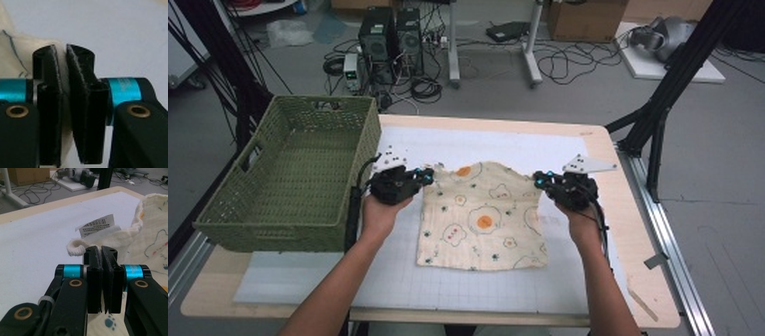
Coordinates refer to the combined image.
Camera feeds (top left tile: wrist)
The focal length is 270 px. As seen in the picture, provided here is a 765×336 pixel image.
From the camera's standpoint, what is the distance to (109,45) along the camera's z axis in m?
0.282

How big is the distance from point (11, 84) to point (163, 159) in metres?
0.047

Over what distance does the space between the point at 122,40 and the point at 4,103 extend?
0.765 ft

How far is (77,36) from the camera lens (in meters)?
0.283

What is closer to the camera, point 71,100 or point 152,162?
point 152,162

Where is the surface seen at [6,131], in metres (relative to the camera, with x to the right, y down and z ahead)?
(-0.018, 0.011, 0.060)

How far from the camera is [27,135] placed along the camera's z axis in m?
0.060

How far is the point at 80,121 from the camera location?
0.083 metres

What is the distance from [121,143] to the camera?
71 millimetres

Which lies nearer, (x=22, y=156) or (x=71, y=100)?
(x=22, y=156)

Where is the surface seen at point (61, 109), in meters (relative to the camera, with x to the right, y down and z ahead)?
(-0.007, 0.007, 0.080)

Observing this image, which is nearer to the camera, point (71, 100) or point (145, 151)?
point (145, 151)

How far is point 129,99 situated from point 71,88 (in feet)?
0.068

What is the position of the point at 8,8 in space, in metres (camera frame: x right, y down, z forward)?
(-0.089, -0.089, 0.300)

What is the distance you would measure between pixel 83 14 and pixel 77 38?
45 mm

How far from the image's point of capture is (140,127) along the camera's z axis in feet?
0.219

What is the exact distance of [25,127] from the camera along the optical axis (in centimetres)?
6.2

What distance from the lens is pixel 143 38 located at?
297 mm

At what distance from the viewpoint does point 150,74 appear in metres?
0.265

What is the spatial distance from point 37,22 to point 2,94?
0.224 m

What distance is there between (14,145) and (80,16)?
26.5 centimetres
